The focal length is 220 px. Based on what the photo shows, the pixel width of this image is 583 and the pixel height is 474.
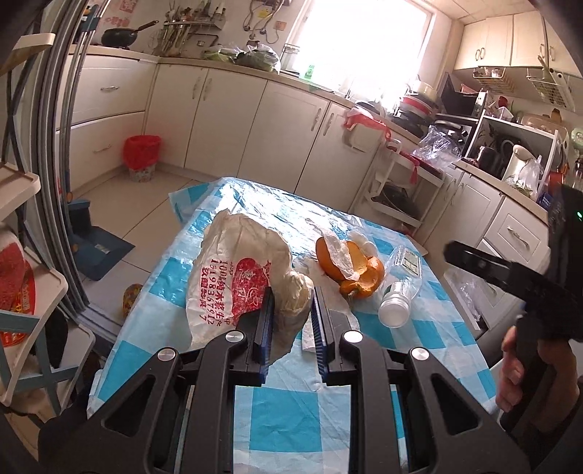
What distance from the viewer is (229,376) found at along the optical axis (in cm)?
6.1

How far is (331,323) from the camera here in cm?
8.9

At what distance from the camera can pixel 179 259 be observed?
0.223m

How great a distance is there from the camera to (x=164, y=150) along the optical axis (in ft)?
3.892

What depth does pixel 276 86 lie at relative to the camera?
1.014 metres

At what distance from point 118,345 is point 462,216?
1.211 meters

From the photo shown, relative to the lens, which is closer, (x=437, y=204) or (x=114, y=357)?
(x=114, y=357)

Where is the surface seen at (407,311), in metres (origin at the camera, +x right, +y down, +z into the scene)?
(0.136, 0.086, 0.223)

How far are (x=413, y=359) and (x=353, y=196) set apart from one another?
4.415 ft

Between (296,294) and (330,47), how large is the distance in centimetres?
192.2

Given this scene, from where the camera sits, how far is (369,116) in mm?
975

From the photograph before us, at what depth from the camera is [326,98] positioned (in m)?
1.039

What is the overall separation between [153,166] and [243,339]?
4.530ft

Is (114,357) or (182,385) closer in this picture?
(182,385)

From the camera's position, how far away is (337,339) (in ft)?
0.257

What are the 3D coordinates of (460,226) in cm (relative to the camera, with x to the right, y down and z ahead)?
(81.0, -4.8, 84.0)

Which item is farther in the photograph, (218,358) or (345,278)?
(345,278)
